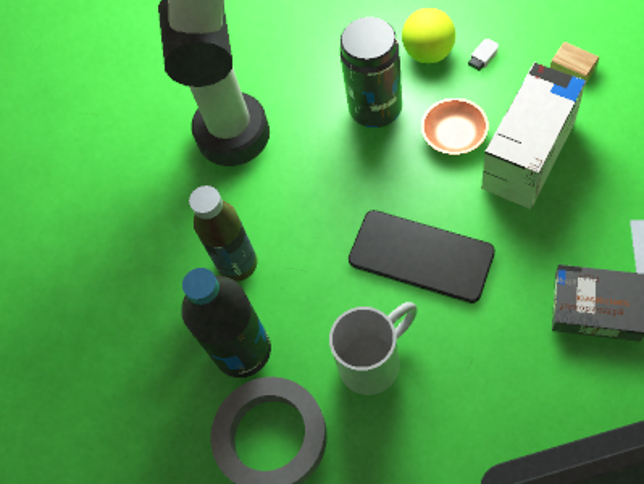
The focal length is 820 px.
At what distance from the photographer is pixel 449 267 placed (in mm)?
891

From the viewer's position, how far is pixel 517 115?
2.892ft

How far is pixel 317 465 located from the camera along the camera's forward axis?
816 millimetres

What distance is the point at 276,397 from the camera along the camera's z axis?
0.841 meters

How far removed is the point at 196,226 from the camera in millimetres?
832

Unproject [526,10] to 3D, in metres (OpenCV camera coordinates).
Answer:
(0.266, -0.301, 1.046)

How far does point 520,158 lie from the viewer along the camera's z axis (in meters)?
0.857

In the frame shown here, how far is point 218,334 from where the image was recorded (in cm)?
75.9

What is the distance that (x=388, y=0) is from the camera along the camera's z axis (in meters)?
1.080

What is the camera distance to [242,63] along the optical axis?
106.1cm
